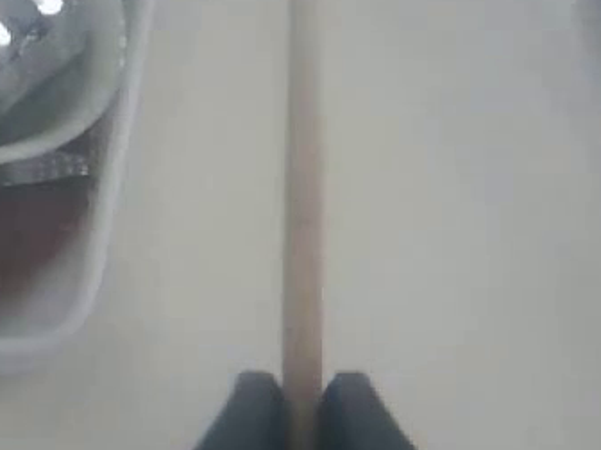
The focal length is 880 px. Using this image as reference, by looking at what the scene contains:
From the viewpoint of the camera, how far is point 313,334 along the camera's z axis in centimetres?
32.8

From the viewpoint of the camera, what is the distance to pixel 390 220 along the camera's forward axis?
0.354 meters

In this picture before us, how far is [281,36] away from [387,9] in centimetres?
5.3

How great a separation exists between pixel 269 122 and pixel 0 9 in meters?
0.133

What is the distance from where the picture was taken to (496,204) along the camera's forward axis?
370 mm

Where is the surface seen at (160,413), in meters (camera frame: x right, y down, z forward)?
(-0.048, 0.065, 0.303)

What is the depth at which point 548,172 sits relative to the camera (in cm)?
38.3

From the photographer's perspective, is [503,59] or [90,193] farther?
[503,59]

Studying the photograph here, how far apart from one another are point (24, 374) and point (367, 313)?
126 mm

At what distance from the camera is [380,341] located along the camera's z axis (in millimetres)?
334

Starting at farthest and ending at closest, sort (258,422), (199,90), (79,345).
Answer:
(199,90)
(79,345)
(258,422)

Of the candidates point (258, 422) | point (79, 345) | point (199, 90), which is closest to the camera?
point (258, 422)

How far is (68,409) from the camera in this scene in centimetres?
29.6

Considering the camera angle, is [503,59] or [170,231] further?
[503,59]

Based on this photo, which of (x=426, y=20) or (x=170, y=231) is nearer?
(x=170, y=231)

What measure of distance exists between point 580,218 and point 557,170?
24mm

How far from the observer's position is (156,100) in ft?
1.137

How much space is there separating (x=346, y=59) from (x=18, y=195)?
151 millimetres

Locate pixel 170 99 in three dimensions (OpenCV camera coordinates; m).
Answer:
(-0.051, -0.050, 0.349)

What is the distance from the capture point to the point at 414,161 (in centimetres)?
36.8

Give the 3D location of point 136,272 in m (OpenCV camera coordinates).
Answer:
(-0.059, 0.017, 0.319)

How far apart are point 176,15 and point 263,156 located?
71mm

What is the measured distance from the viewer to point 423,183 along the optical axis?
0.365 m
